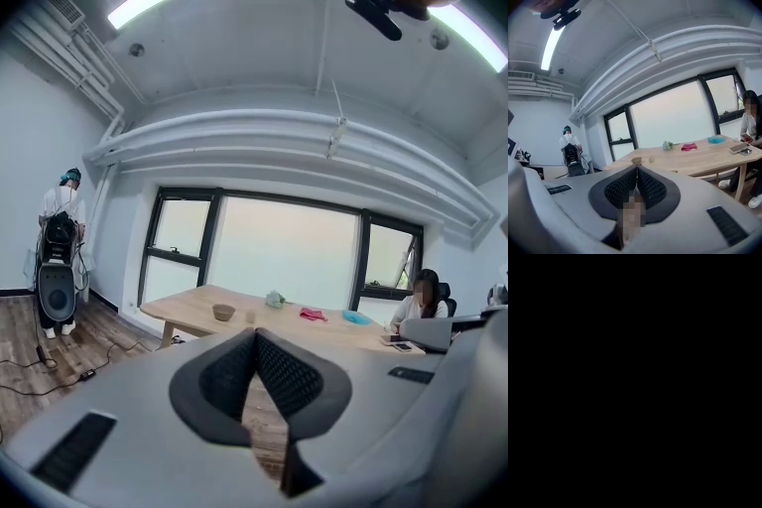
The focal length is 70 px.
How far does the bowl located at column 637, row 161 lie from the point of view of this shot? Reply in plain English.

It's roughly 0.68 m from the lens.

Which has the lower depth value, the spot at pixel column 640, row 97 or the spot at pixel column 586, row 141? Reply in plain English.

The spot at pixel column 640, row 97 is closest.

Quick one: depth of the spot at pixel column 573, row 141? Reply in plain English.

The depth is 1.28 m.

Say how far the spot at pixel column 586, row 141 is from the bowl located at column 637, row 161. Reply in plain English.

Straight line: 2.19 m.

